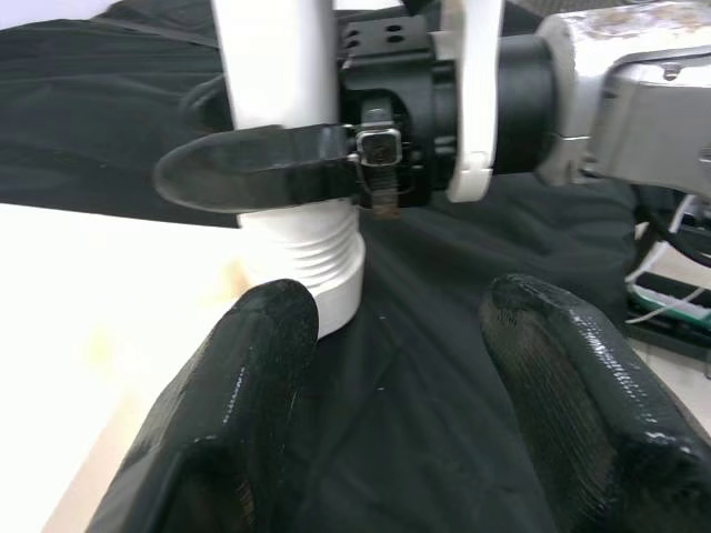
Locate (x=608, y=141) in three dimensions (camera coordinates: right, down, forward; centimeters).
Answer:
(8.2, -4.1, 14.8)

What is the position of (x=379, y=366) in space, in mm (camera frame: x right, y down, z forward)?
(10, 49, 219)

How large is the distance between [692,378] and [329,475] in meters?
0.991

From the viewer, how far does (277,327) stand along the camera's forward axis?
0.075m

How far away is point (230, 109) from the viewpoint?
6.25 inches

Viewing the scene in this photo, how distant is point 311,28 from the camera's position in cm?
13.4

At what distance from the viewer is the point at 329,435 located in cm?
19.3

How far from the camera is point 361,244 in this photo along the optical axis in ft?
0.737

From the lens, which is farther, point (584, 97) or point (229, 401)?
point (584, 97)

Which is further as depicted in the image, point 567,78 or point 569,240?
point 569,240

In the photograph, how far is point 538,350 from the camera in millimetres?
74

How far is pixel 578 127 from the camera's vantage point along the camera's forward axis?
146 mm

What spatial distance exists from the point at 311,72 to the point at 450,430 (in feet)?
0.502

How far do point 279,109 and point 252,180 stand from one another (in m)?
0.026

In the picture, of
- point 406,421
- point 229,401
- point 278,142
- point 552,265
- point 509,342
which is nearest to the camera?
point 229,401

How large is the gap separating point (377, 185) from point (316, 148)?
0.023 m

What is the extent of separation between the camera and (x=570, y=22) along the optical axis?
14.0cm

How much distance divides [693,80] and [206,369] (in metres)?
0.152

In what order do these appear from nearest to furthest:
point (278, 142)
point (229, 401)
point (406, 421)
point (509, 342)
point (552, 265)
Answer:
point (229, 401) < point (509, 342) < point (278, 142) < point (406, 421) < point (552, 265)

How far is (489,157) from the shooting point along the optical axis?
0.143 meters

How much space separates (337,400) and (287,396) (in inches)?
5.21

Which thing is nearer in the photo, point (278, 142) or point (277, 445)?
point (277, 445)

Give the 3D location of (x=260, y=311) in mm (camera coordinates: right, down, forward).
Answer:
(-16, 8, 76)
